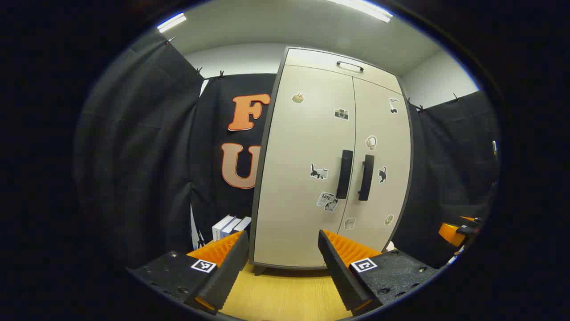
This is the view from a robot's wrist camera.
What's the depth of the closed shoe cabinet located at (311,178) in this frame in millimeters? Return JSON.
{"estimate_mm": 388}

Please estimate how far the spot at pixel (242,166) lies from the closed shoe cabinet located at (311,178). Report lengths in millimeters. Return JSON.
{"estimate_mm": 625}

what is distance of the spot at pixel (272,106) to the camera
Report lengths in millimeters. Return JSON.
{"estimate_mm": 397}

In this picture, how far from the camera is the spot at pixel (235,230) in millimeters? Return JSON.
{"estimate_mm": 423}

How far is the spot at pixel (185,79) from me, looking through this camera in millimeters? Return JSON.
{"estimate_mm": 679}

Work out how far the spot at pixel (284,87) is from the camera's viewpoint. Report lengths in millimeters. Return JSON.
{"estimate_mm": 401}

